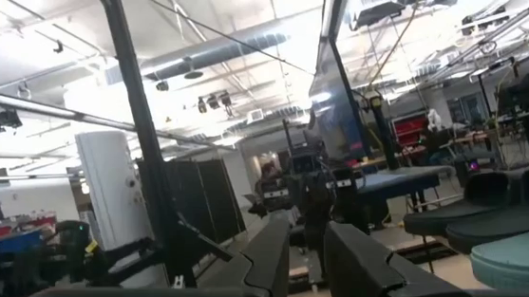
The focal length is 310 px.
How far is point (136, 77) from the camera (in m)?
0.758
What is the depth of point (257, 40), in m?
3.842
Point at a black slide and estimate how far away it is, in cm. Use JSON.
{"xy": [491, 190], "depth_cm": 43.5}
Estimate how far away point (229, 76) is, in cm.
481.2
